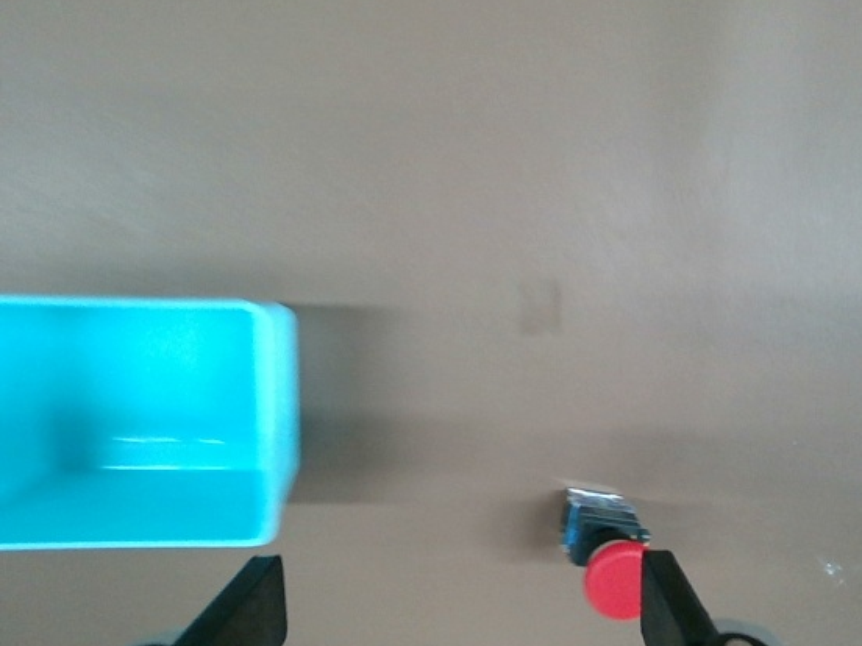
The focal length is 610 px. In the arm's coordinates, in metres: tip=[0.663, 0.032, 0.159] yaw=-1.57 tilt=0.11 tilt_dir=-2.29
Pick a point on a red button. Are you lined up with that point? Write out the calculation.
Red button: pixel (612, 581)
Going straight down, the gripper lands at: (460, 402)
Offset right in the picture ≈ 0.068 m
Offset up in the picture ≈ -0.067 m
Picture right, in the arm's axes = (cos(yaw), sin(yaw)) = (cos(-1.57), sin(-1.57)) = (0.001, -1.000)
Picture up, in the arm's axes = (-sin(yaw), cos(yaw)) = (1.000, 0.001)
Move = offset right × picture right + offset up × picture up = 0.068 × (0.001, -1.000) + (-0.067) × (1.000, 0.001) = (-0.067, -0.068) m
New position = tip + move = (0.663, 0.032) + (-0.067, -0.068) = (0.596, -0.036) m
Distance to move = √((-0.067)² + (-0.068)²) = 0.095 m
Lined up (within 0.02 m)? 0.095 ≥ 0.02, so no
